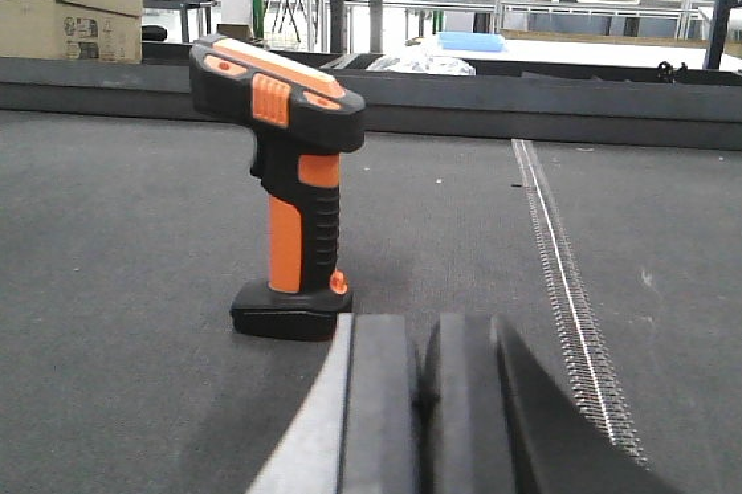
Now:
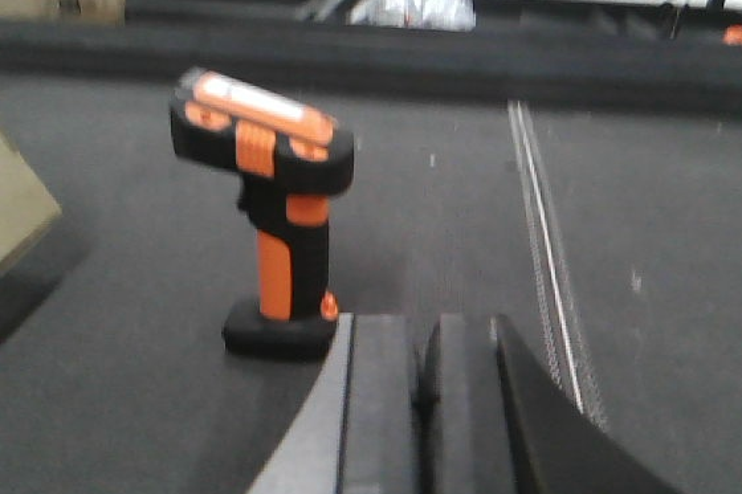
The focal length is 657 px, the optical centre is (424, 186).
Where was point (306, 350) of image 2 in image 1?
[315, 325]
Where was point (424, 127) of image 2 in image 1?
[430, 156]
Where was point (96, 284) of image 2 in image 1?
[103, 275]
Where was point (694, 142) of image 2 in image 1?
[697, 168]
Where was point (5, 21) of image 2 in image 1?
[27, 62]
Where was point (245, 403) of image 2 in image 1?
[252, 373]
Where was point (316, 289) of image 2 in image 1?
[326, 260]
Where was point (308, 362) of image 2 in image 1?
[316, 341]
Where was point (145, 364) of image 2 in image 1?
[150, 340]
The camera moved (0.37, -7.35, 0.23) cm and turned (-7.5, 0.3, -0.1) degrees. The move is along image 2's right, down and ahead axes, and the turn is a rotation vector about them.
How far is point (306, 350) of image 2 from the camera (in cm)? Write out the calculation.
Same point in image 1: (315, 325)
Lens distortion: small
With the camera's turn undone = (315, 325) rotated by (7.5, -0.3, 0.1) degrees = (313, 237)
Parallax in y = 237 - 350 = -113 px
Pixels from centre = 237 - 186 = 51 px
Depth = (focal length * move down - pixels from centre * move ahead) / parallax = (657 * (-7.35) - 51 * 0.23) / (-113) = (-4828.95 - 11.73) / (-113) = -4840.68 / (-113) = 42.8 cm
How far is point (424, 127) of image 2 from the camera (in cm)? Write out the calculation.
Same point in image 1: (430, 156)
Lens distortion: small
With the camera's turn undone = (430, 156) rotated by (7.5, -0.3, 0.1) degrees = (427, 69)
Parallax in y = 69 - 127 = -58 px
Pixels from centre = 69 - 186 = -117 px
Depth = (focal length * move down - pixels from centre * move ahead) / parallax = (657 * (-7.35) - (-117) * 0.23) / (-58) = (-4828.95 - (-26.91)) / (-58) = -4802.04 / (-58) = 82.8 cm
